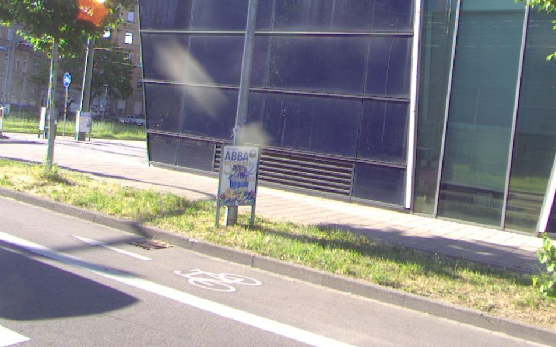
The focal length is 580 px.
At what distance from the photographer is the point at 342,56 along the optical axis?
12774 mm

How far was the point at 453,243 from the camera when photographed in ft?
29.9

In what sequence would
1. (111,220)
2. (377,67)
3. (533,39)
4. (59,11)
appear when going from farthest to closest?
(377,67) → (59,11) → (533,39) → (111,220)

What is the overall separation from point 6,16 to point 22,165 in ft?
12.3

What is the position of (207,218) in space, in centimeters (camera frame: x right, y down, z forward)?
(-114, 70, 950)

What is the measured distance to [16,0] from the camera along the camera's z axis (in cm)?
1065

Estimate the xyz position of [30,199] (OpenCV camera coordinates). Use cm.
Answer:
(-405, 40, 979)

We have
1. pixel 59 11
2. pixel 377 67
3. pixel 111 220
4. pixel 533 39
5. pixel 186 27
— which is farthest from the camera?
pixel 186 27

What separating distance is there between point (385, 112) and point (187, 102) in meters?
5.80

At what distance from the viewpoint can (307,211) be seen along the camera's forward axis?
1106 cm

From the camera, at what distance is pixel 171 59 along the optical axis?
16.0 metres

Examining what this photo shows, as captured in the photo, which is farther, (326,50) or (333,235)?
(326,50)

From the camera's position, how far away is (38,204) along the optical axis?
9661 millimetres

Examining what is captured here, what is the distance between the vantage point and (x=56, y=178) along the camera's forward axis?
11.5 m

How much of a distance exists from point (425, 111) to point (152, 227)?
6.09 m

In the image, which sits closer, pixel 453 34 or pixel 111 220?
pixel 111 220

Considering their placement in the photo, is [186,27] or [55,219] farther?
[186,27]

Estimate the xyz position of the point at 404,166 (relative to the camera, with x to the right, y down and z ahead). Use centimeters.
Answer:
(265, -13, 1192)

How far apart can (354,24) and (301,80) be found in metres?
1.78

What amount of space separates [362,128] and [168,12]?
6.82 m

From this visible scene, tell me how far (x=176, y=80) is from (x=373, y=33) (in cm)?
598

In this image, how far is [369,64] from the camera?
12386 millimetres

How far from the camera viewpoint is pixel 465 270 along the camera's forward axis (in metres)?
7.43
